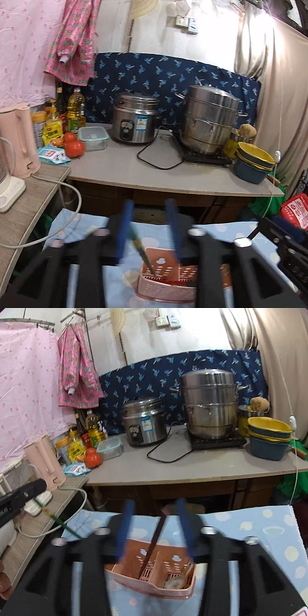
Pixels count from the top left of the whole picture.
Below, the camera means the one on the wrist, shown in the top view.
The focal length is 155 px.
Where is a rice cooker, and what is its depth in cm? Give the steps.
Location: (135, 118)
Opposite edges: (112, 116), (156, 121)
Size in pixels = √((156 − 112)² + (121 − 116)²) = 44 px
Real size ≈ 22.4 cm
Distance from the camera = focal length × real size / size in pixels = 155 × 22.4 / 44 = 78.9 cm
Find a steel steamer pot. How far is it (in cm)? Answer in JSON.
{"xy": [208, 120], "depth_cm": 64.0}
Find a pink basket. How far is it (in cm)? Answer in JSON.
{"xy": [166, 288], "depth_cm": 17.3}
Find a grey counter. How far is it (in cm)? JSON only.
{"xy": [174, 175], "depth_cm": 62.1}
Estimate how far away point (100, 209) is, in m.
0.751
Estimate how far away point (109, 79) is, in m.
0.879
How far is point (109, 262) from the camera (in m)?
0.067
